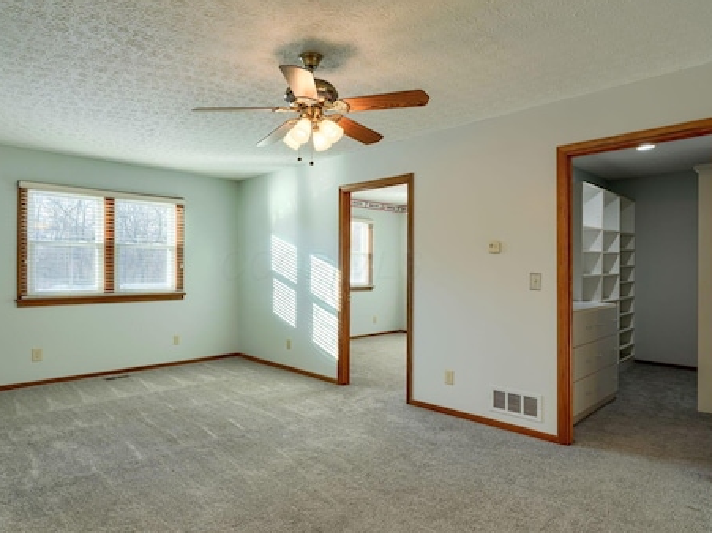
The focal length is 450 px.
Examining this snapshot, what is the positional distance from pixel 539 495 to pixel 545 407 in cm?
97

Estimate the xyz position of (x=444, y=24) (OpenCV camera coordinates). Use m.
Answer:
(0.42, -1.19, 2.24)

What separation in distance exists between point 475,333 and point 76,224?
4311 millimetres

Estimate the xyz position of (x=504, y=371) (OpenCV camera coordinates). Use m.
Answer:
(1.15, 0.82, 3.66)

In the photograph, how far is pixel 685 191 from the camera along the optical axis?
20.3 feet

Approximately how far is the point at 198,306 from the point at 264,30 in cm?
430

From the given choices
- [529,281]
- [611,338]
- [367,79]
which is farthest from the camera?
[611,338]

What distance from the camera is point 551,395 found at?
11.2ft

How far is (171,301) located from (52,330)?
1.33m

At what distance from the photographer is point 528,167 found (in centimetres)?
354

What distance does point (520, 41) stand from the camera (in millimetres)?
2453

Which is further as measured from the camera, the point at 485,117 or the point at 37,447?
the point at 485,117

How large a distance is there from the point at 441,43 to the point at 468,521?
2462 mm

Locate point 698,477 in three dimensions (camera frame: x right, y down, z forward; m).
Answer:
(2.04, 1.26, 2.89)

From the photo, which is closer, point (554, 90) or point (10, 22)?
point (10, 22)

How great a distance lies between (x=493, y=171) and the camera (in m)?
3.72

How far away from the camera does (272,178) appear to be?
5.72 m

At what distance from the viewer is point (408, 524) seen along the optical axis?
2240 mm

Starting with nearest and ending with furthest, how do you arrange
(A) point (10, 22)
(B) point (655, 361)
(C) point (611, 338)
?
(A) point (10, 22)
(C) point (611, 338)
(B) point (655, 361)

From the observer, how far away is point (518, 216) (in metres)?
3.59

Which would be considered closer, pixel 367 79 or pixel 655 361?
pixel 367 79

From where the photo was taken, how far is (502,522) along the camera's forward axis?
2.30 m

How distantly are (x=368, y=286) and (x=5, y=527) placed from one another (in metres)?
6.70
